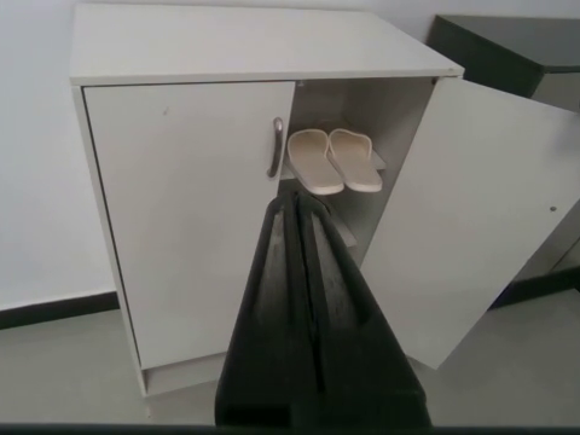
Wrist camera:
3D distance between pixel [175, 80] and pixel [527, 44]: 599mm
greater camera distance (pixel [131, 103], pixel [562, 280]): Pixel [562, 280]
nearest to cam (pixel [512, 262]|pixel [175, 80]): Pixel [175, 80]
